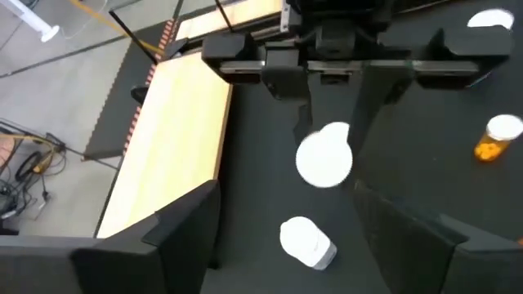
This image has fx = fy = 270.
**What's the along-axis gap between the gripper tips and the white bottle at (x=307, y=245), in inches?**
Around 4.5 in forward.

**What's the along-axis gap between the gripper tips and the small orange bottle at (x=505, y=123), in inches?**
Around 6.2 in forward.

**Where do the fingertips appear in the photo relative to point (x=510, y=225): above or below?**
The fingertips appear above point (x=510, y=225) in the photo.

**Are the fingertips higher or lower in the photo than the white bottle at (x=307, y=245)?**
The fingertips are higher in the photo.

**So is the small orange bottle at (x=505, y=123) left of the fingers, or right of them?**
Looks like right.

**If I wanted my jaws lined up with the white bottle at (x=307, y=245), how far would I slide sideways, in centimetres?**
Probably 3.2 cm right.

